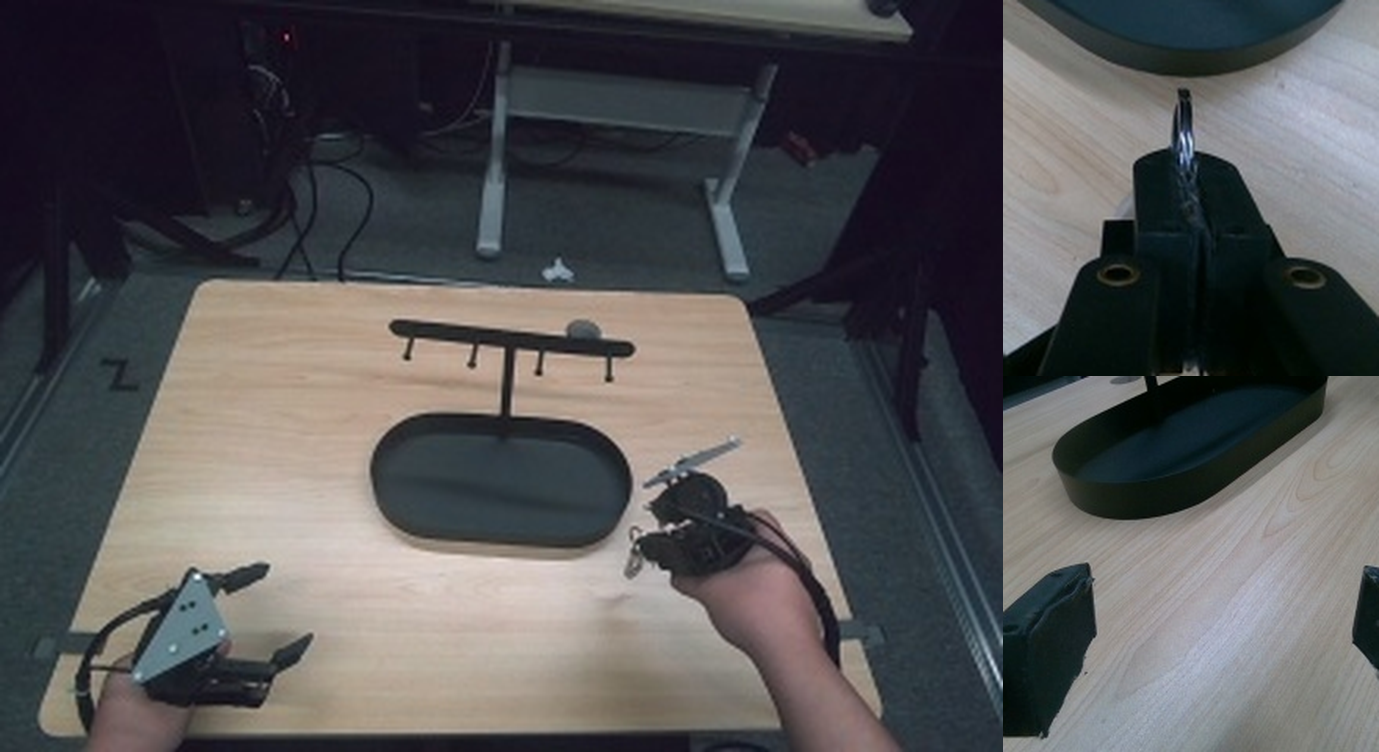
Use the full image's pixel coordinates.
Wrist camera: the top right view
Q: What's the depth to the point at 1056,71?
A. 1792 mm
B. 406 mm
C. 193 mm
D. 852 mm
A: C
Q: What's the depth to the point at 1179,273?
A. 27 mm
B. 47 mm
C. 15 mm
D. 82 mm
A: D
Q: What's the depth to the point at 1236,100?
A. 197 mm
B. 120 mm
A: A
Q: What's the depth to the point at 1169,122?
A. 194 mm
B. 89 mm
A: A
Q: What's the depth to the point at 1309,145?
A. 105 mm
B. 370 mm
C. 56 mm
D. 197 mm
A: D
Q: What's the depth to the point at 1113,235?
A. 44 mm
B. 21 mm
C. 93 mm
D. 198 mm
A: C
